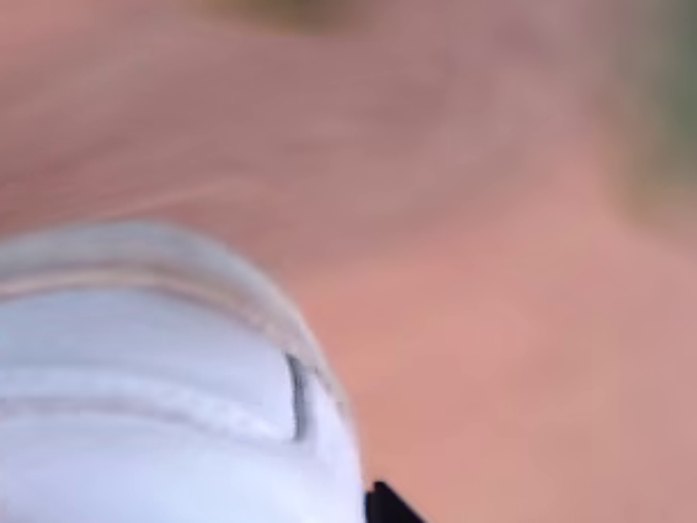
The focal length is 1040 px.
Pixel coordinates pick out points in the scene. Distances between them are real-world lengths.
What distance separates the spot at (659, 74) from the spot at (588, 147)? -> around 3.4 cm
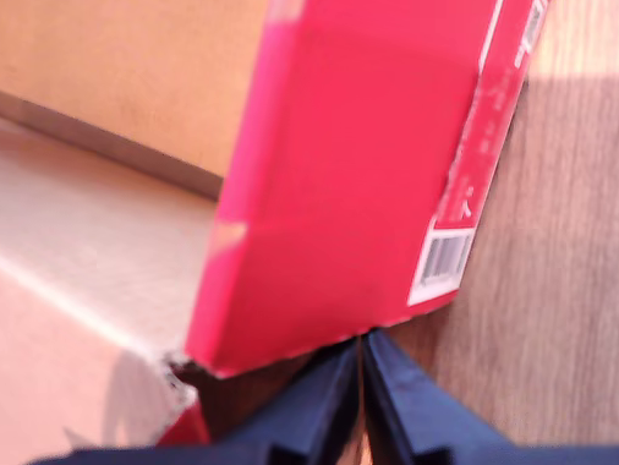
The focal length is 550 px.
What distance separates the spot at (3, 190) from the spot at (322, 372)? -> around 11.2 cm
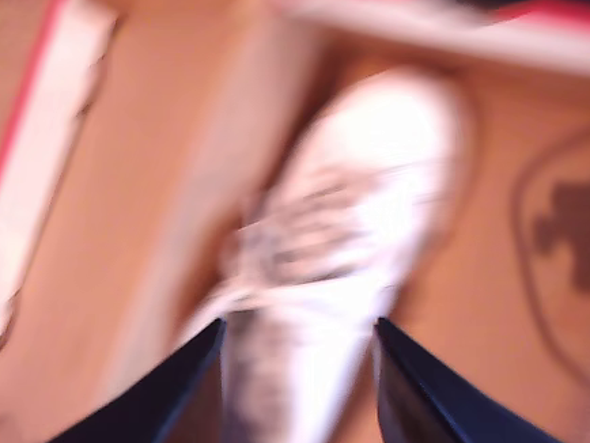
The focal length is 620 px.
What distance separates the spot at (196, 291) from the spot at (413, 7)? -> around 19.6 cm
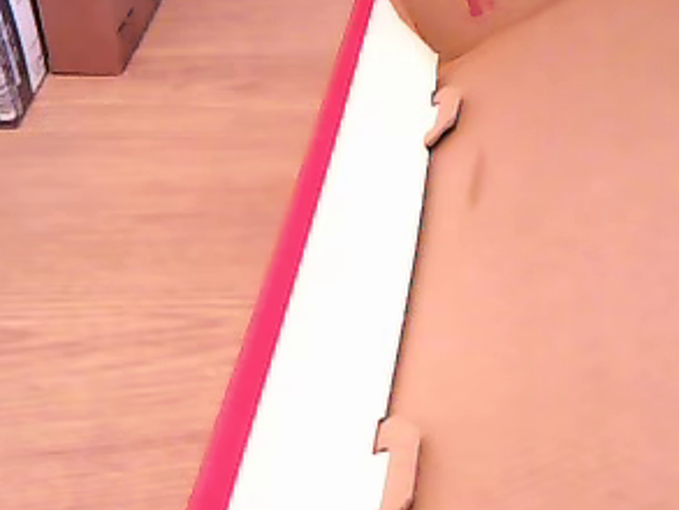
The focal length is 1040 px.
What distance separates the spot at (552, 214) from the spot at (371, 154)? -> around 7.6 cm
